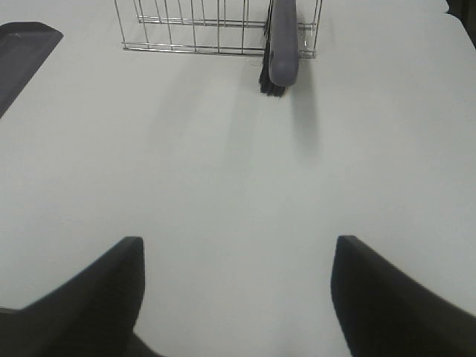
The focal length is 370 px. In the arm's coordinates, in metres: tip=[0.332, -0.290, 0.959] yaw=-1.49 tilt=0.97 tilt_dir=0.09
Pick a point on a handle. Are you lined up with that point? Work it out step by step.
Handle: at (283, 39)
Going straight down, the gripper lands: below the picture
Offset right in the picture ≈ 0.048 m
Offset up in the picture ≈ 0.261 m
Picture right, in the arm's axes = (cos(yaw), sin(yaw)) = (cos(-1.49), sin(-1.49)) = (0.081, -0.997)
Picture up, in the arm's axes = (-sin(yaw), cos(yaw)) = (0.997, 0.081)
Move = offset right * picture right + offset up * picture up = 0.048 * (0.081, -0.997) + 0.261 * (0.997, 0.081) = (0.264, -0.027) m
Goal = tip + move = (0.332, -0.290) + (0.264, -0.027) = (0.596, -0.317) m
Distance to move = sqrt(0.264^2 + (-0.027)^2) = 0.265 m
Lined up (within 0.02 m)? 0.265 >= 0.02, so no
